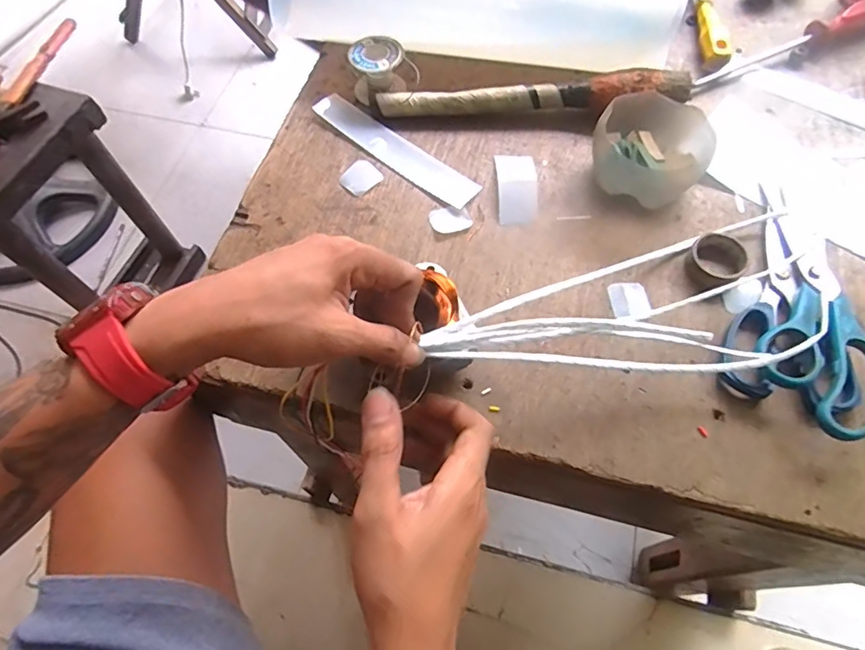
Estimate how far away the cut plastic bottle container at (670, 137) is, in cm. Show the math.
Opposite edges: (592, 150), (715, 150)
Physical span across the view ≈ 10.5 cm
Span in pixels = 715 − 592 = 123 px
Focal length ≈ 530 px
Depth = focal length × physical span / span in pixels = 530 × 10.5 / 123 = 45.2 cm
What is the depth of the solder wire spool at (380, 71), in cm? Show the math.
Opposite edges: (375, 35), (375, 106)
Physical span across the view ≈ 6.7 cm
Span in pixels = 106 − 35 = 71 px
Depth = focal length × physical span / span in pixels = 530 × 6.7 / 71 = 50.0 cm
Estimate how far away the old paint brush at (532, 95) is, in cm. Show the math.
Opposite edges: (379, 112), (692, 83)
Physical span across the view ≈ 29.0 cm
Span in pixels = √((692 − 379)² + (112 − 83)²) = 314 px
Depth = focal length × physical span / span in pixels = 530 × 29.0 / 314 = 48.9 cm
